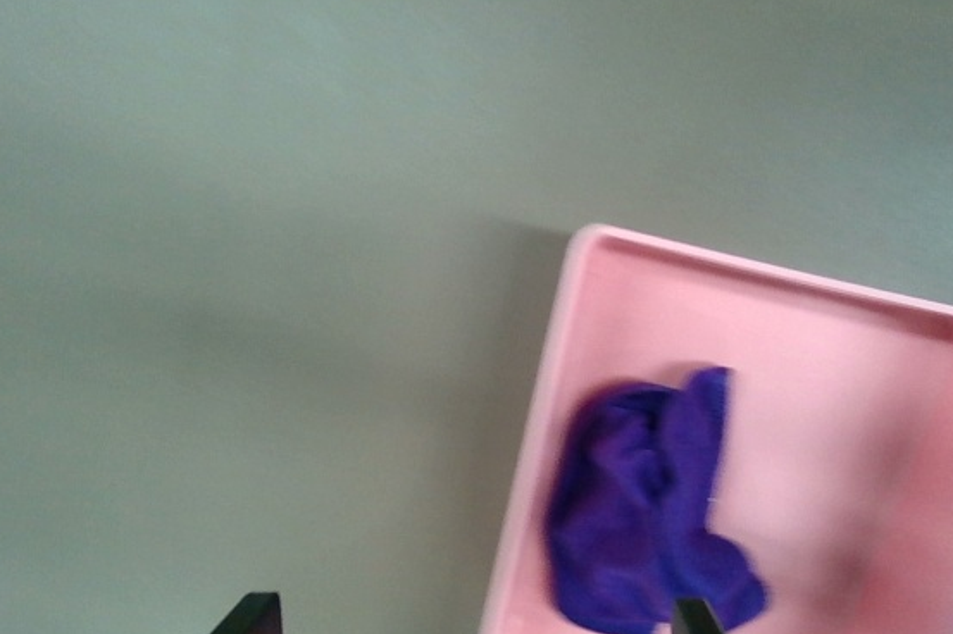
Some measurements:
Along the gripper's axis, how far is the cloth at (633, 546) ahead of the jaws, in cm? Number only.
22.1
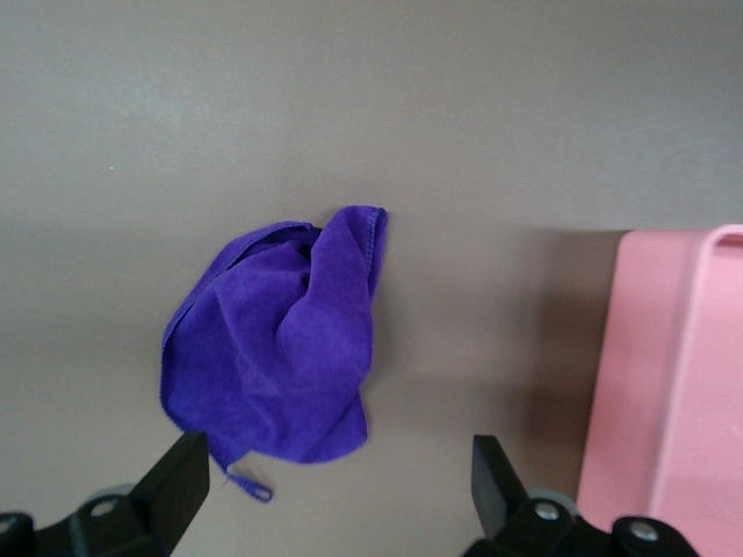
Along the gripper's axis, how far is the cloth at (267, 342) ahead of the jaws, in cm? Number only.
13.8
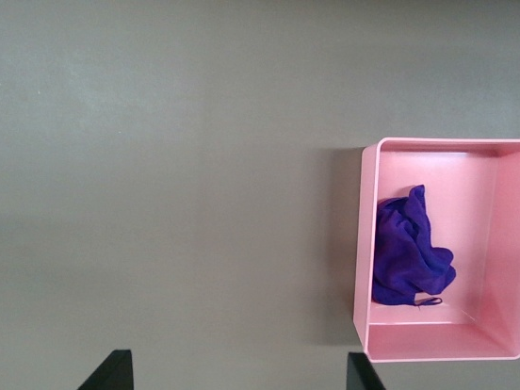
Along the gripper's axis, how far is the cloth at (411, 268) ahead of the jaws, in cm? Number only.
38.2
